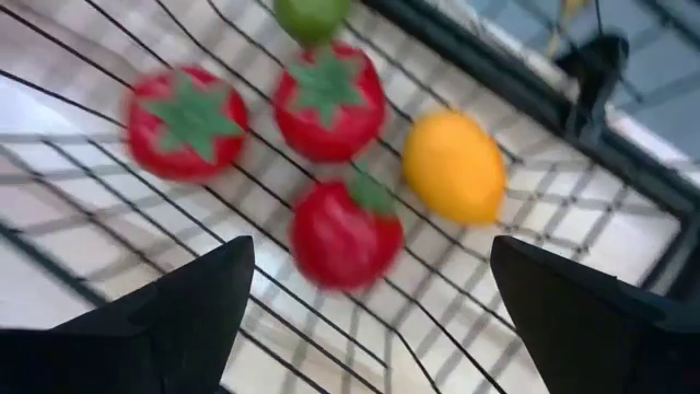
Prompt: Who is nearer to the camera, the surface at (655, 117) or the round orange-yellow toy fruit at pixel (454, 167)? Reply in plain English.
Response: The round orange-yellow toy fruit at pixel (454, 167) is closer.

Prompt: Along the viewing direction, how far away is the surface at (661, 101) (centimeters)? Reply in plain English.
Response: Roughly 25.8 centimetres from the viewpoint.

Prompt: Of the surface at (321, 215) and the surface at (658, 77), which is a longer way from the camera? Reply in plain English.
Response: The surface at (658, 77) is further.

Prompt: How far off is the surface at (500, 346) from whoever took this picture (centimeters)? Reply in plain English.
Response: Estimated at 25.6 centimetres.

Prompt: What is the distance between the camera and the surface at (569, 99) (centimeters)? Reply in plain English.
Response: About 24.1 centimetres.

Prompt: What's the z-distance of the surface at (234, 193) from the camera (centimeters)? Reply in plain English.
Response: Around 24.7 centimetres.

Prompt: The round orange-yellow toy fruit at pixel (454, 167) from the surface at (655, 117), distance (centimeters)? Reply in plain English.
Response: I get 17.7 centimetres.

